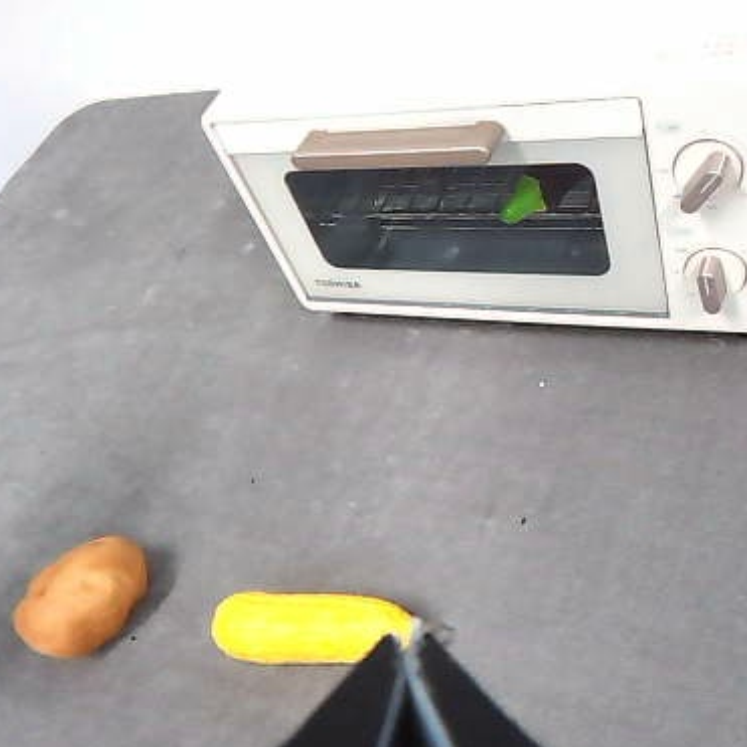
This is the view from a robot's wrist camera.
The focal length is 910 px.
(1) Ignore everything else; how wide is the orange-brown vegetable seen at (75, 609)? In cm, please.
Solution: 6.3 cm
(2) What is the distance between the camera and the orange-brown vegetable seen at (75, 609)? In cm, please.
Solution: 59.3 cm
